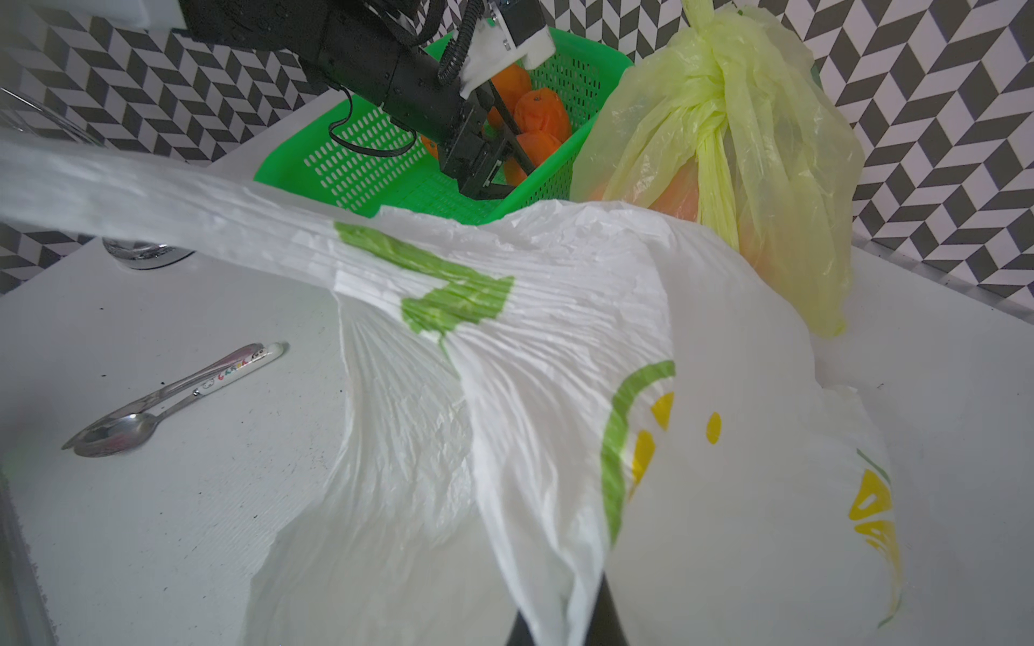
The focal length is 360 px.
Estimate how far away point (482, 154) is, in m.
0.339
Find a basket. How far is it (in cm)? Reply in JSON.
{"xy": [310, 167], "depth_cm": 40.2}
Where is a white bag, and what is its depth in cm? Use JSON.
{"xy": [565, 301], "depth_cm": 11.1}
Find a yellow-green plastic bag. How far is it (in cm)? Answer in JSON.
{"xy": [719, 113], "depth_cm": 24.3}
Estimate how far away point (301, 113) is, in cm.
61.7
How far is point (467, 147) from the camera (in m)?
0.330
